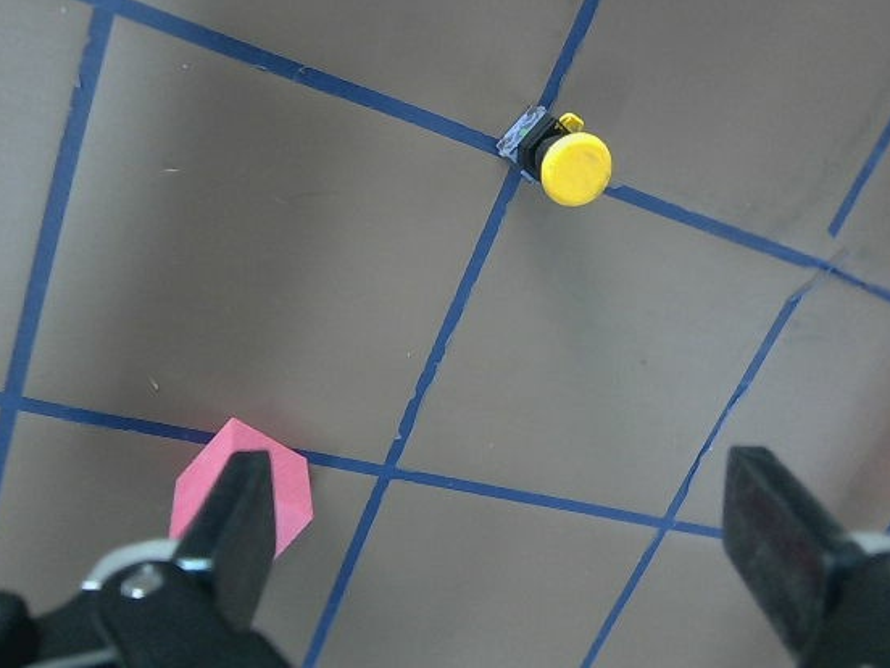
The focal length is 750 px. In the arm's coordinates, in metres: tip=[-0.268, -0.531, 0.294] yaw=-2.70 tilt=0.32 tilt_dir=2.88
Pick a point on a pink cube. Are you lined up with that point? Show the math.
Pink cube: pixel (292, 494)
Going straight down, the gripper lands at: (344, 142)
Error right in the picture ~ -0.051 m
Error up in the picture ~ -0.201 m
Picture right, in the arm's axes = (cos(yaw), sin(yaw)) = (cos(-2.70), sin(-2.70)) = (-0.904, -0.427)
Picture up, in the arm's axes = (-sin(yaw), cos(yaw)) = (0.427, -0.904)
Move = error right * picture right + error up * picture up = -0.051 * (-0.904, -0.427) + (-0.201) * (0.427, -0.904) = (-0.040, 0.203) m
Goal = tip + move = (-0.268, -0.531) + (-0.040, 0.203) = (-0.308, -0.328) m
Distance to move = sqrt((-0.040)**2 + 0.203**2) = 0.207 m
Lined up (within 0.02 m)? 0.207 >= 0.02, so no
